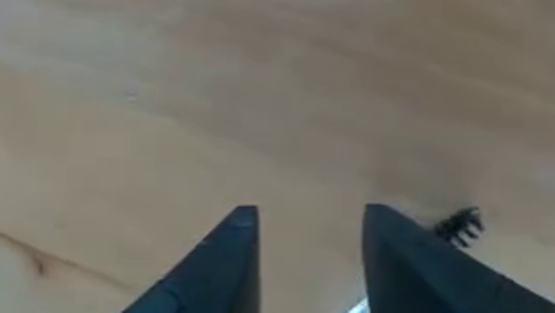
From where the picture was taken, the surface at [402, 113] is about ten centimetres away.
The surface at [425, 167] sits eleven centimetres from the camera.
Relative to the camera, the surface at [244, 227] sits at a depth of nine centimetres.
The direct distance between the surface at [165, 248] and the surface at [244, 227] works out to four centimetres.
The surface at [165, 248] lies at roughly thirteen centimetres from the camera.
The surface at [286, 199] lies at roughly twelve centimetres from the camera.
